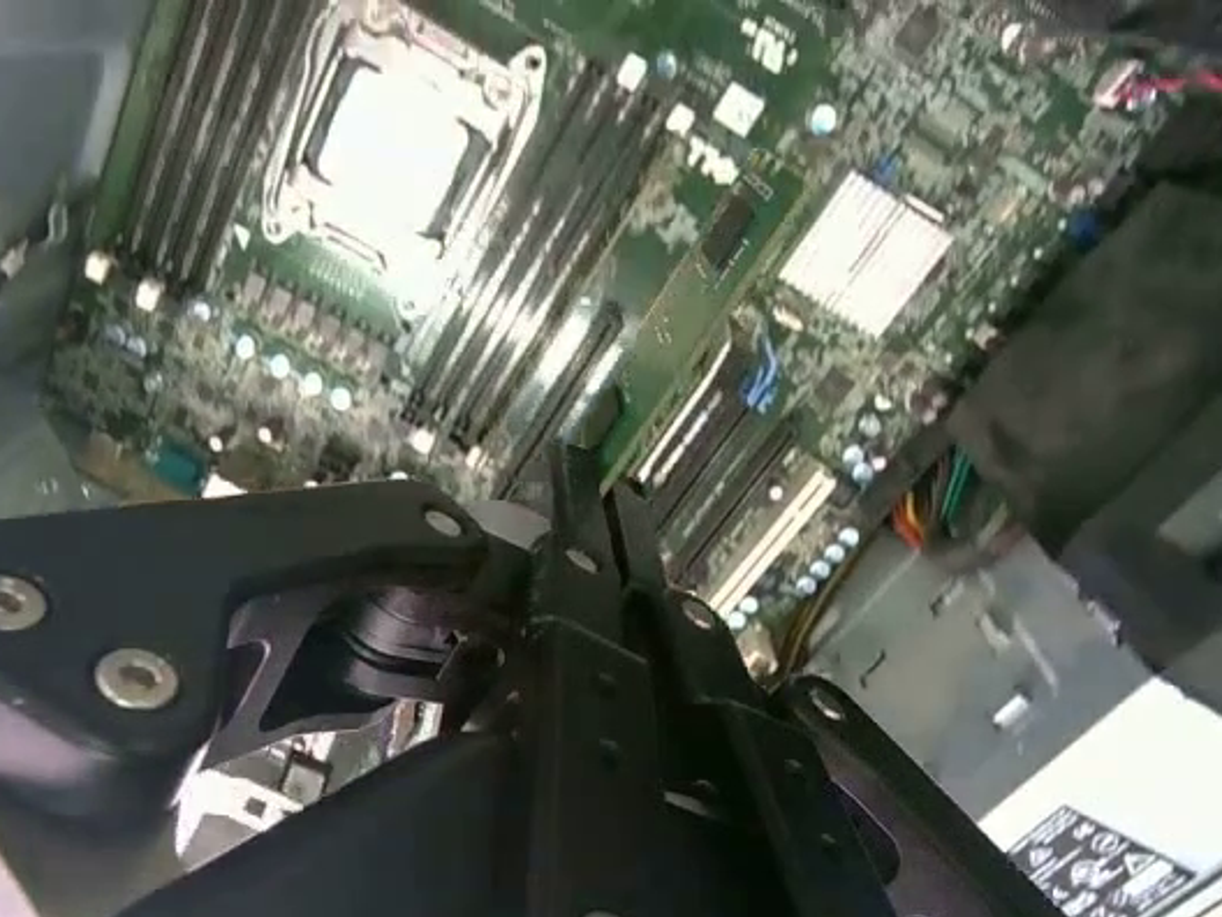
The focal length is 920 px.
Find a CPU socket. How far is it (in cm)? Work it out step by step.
Position in the image: (410, 126)
Edge pixels: (286, 97), (500, 191)
Apparent size = √((500 − 286)² + (191 − 97)²) = 234 px
Real size ≈ 7.9 cm
Distance = focal length × real size / apparent size = 920 × 7.9 / 234 = 31.1 cm
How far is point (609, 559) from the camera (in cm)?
13.6
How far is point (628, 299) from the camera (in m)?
0.338
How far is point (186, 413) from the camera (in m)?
0.377
